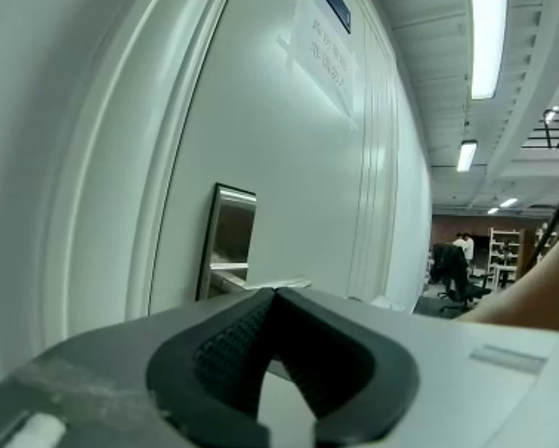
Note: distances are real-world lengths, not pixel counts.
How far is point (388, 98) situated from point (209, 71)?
95.3cm

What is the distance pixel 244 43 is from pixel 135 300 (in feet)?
1.210

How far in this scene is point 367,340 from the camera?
0.223ft

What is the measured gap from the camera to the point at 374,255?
0.846 meters

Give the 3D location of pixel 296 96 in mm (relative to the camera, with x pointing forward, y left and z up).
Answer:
(371, -35, 236)

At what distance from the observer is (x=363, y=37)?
621mm

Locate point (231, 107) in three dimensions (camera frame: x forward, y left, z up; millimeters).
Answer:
(267, 65, 156)

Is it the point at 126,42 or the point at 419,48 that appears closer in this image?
the point at 126,42

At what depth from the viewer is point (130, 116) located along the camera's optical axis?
0.161 m

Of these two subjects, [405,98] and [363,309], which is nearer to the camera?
[363,309]

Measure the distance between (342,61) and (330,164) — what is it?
12.37 inches

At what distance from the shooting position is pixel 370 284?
85.3cm

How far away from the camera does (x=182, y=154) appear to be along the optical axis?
0.229 meters

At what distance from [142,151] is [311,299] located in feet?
0.640

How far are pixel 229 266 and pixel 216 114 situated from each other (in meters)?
0.201

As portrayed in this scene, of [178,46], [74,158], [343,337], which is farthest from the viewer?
[178,46]

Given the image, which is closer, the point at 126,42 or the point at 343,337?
the point at 343,337

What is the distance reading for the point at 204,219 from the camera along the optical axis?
26.8cm

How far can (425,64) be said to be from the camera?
1.327 meters

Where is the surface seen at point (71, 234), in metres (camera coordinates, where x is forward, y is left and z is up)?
(0.139, 0.163, -0.017)

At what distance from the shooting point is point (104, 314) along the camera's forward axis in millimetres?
178

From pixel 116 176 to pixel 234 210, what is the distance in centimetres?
15.3

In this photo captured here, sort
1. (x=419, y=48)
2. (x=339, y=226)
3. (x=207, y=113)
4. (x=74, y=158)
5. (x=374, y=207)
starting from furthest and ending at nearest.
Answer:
1. (x=419, y=48)
2. (x=374, y=207)
3. (x=339, y=226)
4. (x=207, y=113)
5. (x=74, y=158)
